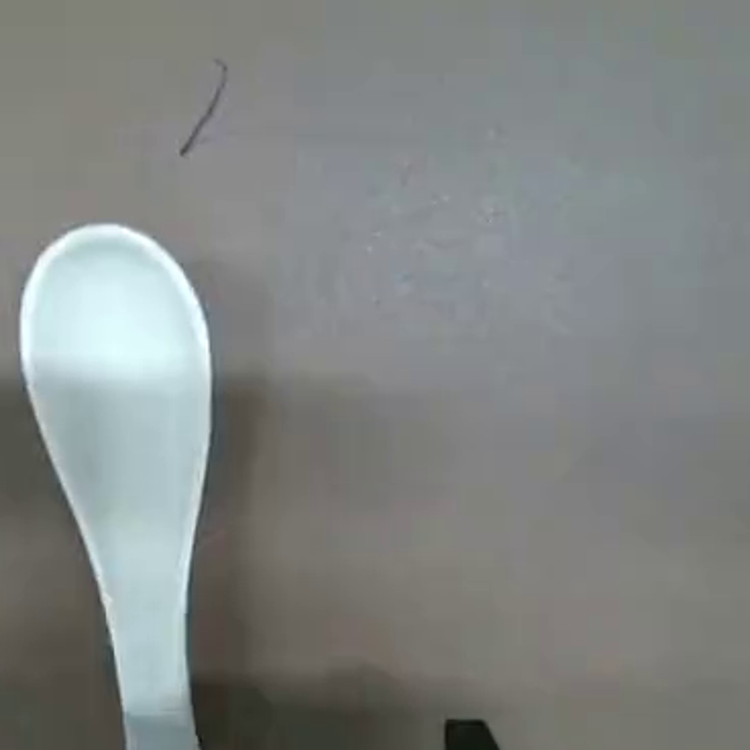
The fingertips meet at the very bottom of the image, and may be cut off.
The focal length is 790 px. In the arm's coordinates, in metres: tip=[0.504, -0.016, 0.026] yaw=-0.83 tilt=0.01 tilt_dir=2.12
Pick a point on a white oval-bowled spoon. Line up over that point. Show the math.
White oval-bowled spoon: at (113, 327)
Where the gripper would land: (226, 686)
Gap right in the picture ≈ -0.020 m
Gap up in the picture ≈ 0.079 m
Picture right, in the arm's axes = (cos(yaw), sin(yaw)) = (cos(-0.83), sin(-0.83)) = (0.675, -0.738)
Picture up, in the arm's axes = (-sin(yaw), cos(yaw)) = (0.738, 0.675)
Move = gap right × picture right + gap up × picture up = -0.020 × (0.675, -0.738) + 0.079 × (0.738, 0.675) = (0.045, 0.068) m
New position = tip + move = (0.504, -0.016) + (0.045, 0.068) = (0.549, 0.052) m
Length of the move = √(0.045² + 0.068²) = 0.082 m
Lined up already (within 0.02 m)? 0.082 ≥ 0.02, so no
